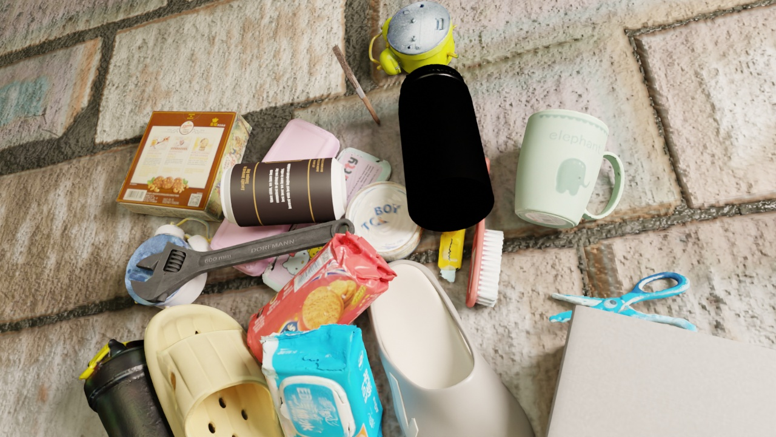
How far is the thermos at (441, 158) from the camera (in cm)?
61.1
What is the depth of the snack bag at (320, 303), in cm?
57.6
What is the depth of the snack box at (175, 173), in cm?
74.7
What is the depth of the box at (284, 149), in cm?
66.9
